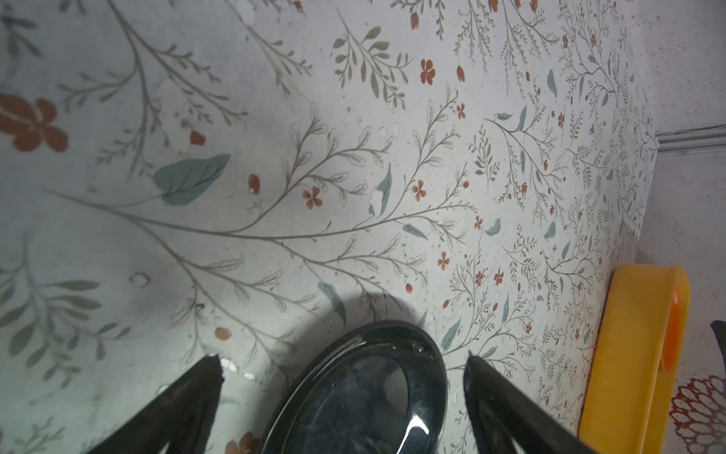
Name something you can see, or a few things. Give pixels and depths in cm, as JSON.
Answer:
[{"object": "plate", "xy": [361, 393], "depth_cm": 16.4}]

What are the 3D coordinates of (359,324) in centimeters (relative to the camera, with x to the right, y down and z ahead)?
(1.2, 6.2, 17.0)

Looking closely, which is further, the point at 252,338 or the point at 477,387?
the point at 252,338

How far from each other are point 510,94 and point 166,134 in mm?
282

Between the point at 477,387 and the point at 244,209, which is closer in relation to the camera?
the point at 477,387

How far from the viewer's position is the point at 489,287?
25.2 centimetres

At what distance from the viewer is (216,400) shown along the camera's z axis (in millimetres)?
89

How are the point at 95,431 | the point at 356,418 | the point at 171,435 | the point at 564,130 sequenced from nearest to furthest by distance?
the point at 171,435 → the point at 95,431 → the point at 356,418 → the point at 564,130

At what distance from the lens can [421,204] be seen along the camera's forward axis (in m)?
0.190

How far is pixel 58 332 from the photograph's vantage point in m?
0.095

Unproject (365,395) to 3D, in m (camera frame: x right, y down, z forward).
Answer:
(0.016, 0.104, 0.166)

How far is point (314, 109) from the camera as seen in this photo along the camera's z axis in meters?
0.140

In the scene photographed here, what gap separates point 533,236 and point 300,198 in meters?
0.290

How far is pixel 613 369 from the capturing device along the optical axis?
42.1 cm

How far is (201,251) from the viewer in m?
0.118

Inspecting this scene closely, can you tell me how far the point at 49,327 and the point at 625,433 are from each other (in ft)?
2.202

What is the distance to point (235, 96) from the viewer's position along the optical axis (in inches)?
4.71

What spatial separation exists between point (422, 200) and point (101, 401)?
20.0 cm
